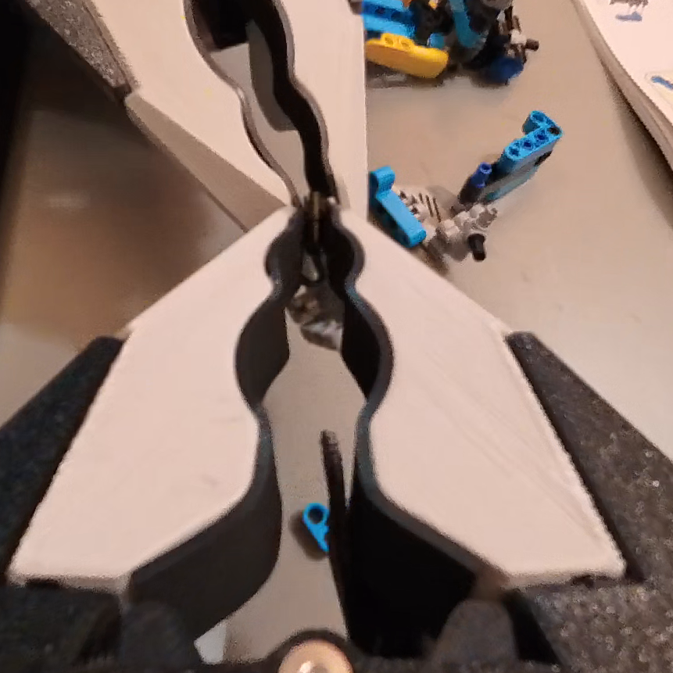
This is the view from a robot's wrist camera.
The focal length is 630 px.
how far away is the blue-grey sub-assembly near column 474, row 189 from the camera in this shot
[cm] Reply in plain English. The blue-grey sub-assembly near column 474, row 189 lies at roughly 23.1 cm from the camera.
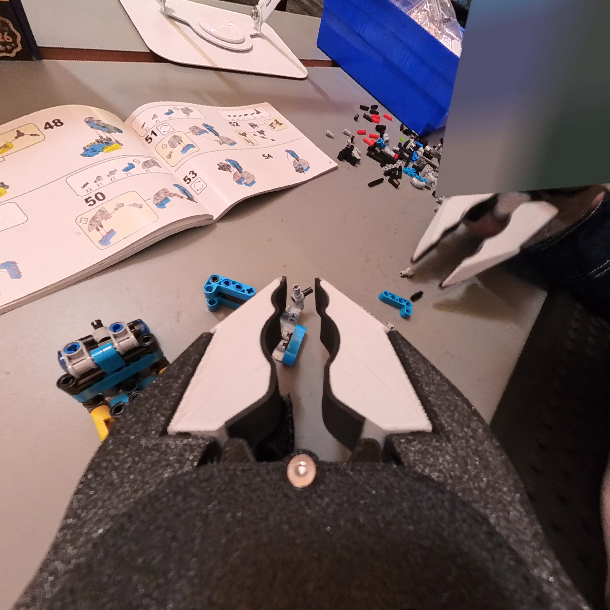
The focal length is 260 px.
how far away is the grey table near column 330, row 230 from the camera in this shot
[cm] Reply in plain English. The grey table near column 330, row 230 lies at roughly 25.9 cm from the camera.
